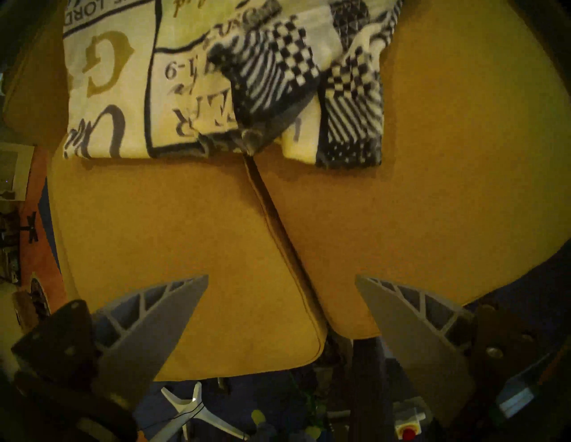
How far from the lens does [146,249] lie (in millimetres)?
354

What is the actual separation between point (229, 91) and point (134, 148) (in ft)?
0.60

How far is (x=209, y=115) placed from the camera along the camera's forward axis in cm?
28.1

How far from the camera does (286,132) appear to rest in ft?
0.77

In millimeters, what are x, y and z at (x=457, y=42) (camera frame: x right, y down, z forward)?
(214, -215, 196)

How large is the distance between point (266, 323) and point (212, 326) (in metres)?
0.09

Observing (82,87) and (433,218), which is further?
(82,87)

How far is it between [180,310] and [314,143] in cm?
21.0

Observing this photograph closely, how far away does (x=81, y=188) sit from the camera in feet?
1.33

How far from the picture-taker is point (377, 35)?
201 mm

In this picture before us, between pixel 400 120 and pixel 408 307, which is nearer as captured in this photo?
pixel 408 307

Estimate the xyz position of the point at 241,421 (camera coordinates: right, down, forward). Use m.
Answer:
(-0.228, 1.162, 1.057)

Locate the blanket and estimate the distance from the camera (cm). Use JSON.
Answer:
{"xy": [123, 77], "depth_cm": 31.2}

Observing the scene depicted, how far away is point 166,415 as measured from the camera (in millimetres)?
1207

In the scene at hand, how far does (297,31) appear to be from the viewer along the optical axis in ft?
0.63

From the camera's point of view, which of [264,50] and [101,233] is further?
[101,233]

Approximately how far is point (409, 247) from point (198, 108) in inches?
12.83

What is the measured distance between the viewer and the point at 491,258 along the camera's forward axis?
222mm
